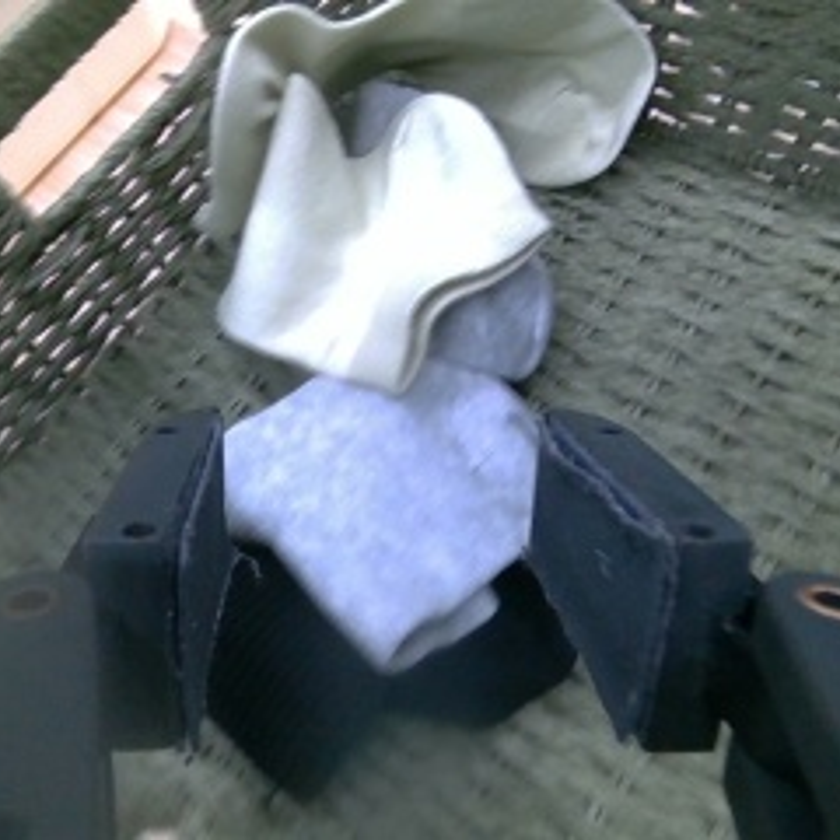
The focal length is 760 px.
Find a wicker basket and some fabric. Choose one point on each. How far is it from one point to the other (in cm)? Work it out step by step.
Wicker basket: at (803, 257), depth ~ 23.3 cm
Fabric: at (393, 229), depth ~ 22.0 cm
Offset in the image plane ~ 12.8 cm
Depth offset = 23.3 - 22.0 = 1.3 cm
Distance = sqrt(offset in the image plane**2 + depth offset**2) = sqrt(12.8**2 + 1.3**2) = 12.9 cm
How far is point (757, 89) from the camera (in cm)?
22.8
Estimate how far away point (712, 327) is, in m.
0.23
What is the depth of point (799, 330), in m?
0.23
